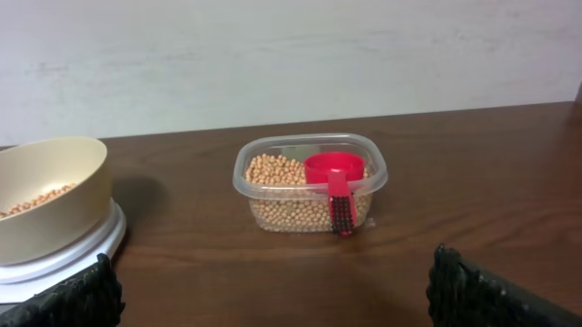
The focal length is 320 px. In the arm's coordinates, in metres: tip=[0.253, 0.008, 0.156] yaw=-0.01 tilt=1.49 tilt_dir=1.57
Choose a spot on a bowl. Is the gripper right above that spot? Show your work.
Bowl: at (5, 179)
Where the gripper would land: below the picture
Offset right in the picture ≈ -0.313 m
Offset up in the picture ≈ 0.246 m
Picture right, in the arm's axes = (cos(yaw), sin(yaw)) = (cos(-0.01), sin(-0.01)) = (1.000, -0.010)
Picture up, in the arm's axes = (-sin(yaw), cos(yaw)) = (0.010, 1.000)
Move = offset right · picture right + offset up · picture up = -0.313 · (1.000, -0.010) + 0.246 · (0.010, 1.000) = (-0.311, 0.249) m
Target = tip + move = (0.253, 0.008) + (-0.311, 0.249) = (-0.058, 0.257) m
Distance to move = √((-0.311)² + 0.249²) = 0.398 m
Lined up (within 0.02 m)? 0.398 ≥ 0.02, so no
